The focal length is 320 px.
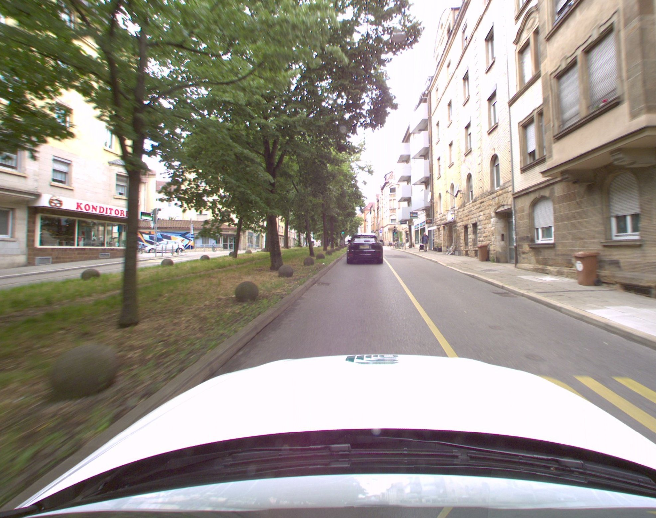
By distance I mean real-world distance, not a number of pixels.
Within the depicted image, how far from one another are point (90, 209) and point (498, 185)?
24.8m

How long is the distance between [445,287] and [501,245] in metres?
7.98

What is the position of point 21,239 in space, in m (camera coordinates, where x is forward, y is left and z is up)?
(19.43, 16.04, 1.13)

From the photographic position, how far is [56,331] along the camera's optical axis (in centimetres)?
542

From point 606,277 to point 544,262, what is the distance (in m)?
3.21

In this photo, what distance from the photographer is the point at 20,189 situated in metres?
18.4

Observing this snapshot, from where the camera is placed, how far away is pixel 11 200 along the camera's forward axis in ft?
61.0

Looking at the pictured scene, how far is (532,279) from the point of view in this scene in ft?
31.5

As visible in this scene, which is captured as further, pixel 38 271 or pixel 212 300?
pixel 38 271

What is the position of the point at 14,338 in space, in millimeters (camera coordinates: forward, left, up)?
(5001, 4121, -1016)

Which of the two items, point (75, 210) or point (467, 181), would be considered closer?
point (467, 181)

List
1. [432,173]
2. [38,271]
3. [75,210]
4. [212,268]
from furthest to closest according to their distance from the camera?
[432,173] > [75,210] > [38,271] > [212,268]

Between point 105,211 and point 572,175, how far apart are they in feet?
86.9

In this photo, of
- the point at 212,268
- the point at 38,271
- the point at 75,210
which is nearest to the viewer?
the point at 212,268

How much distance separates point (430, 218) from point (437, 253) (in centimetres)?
519

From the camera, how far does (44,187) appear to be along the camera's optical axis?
67.2 ft

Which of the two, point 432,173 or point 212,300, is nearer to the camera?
point 212,300

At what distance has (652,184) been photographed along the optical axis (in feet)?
20.6

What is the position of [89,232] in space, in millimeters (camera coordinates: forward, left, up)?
(23834, 15726, 1858)

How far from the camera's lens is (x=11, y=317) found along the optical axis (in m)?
6.75

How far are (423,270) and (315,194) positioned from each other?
6146mm

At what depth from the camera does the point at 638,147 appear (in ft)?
20.4

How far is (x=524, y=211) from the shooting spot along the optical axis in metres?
12.2
